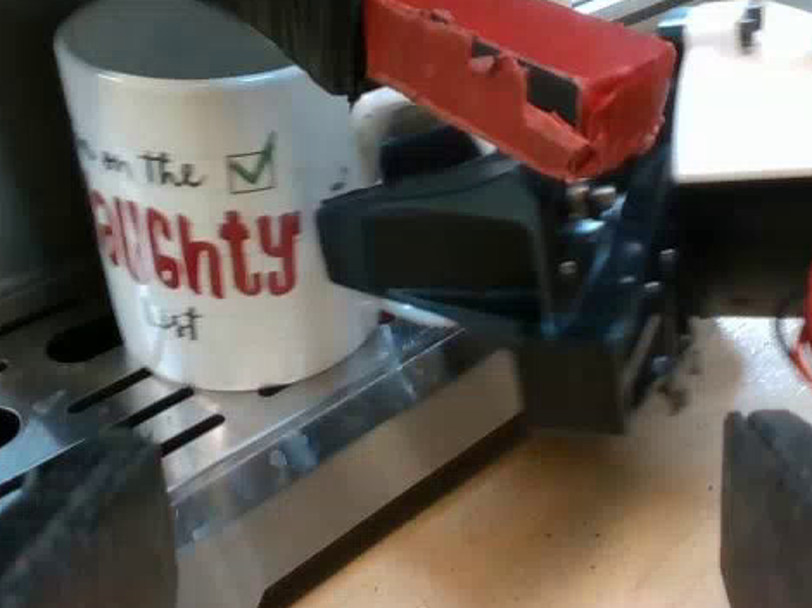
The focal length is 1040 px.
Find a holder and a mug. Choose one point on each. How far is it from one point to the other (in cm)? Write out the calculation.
Holder: pixel (522, 63), depth ≈ 14.2 cm
Mug: pixel (204, 242), depth ≈ 26.8 cm
Difference in the image plane ≈ 7.2 cm
Depth difference = 26.8 − 14.2 = 12.6 cm
Distance = √(difference in the image plane² + depth difference²) = √(7.2² + 12.6²) = 14.5 cm
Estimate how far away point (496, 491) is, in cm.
33.6
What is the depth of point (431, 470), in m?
0.31
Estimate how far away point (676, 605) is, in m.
0.30
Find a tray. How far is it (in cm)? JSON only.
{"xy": [7, 425], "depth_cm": 29.3}
